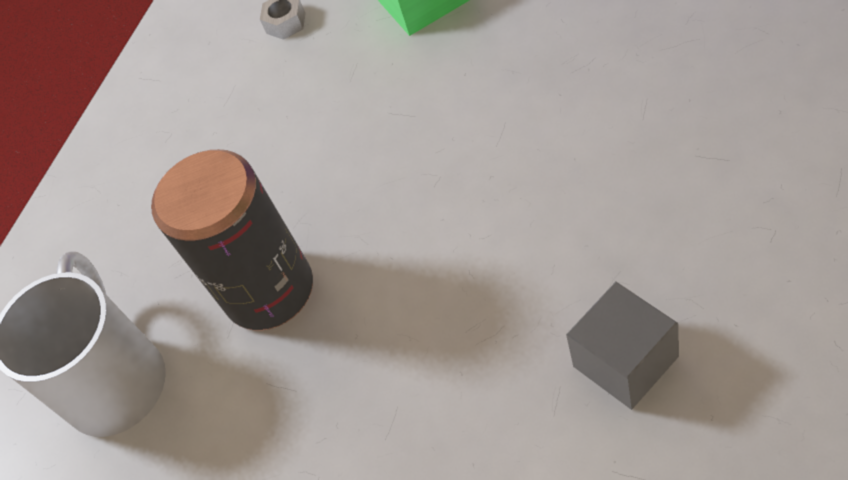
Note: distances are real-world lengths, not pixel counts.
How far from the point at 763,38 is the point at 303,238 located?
35.9 centimetres

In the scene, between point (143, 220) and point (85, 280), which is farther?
point (143, 220)

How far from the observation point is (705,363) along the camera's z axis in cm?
61.6

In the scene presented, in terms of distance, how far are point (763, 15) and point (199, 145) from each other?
1.426ft

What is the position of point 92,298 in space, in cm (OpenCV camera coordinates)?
(-21.5, 3.8, 66.8)

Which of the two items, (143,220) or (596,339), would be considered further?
(143,220)

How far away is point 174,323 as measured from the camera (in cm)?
71.6

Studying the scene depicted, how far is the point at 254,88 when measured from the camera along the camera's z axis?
0.824m

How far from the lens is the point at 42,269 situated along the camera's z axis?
0.769 meters

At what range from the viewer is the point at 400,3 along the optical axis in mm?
790

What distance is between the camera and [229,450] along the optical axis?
0.654 meters

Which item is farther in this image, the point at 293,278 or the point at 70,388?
the point at 293,278

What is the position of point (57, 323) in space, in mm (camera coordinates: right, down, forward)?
(-242, 55, 681)

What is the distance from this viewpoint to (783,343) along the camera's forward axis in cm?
61.2

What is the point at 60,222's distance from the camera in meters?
0.791

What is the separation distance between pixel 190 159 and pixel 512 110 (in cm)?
24.6

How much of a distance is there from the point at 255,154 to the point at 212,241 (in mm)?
194
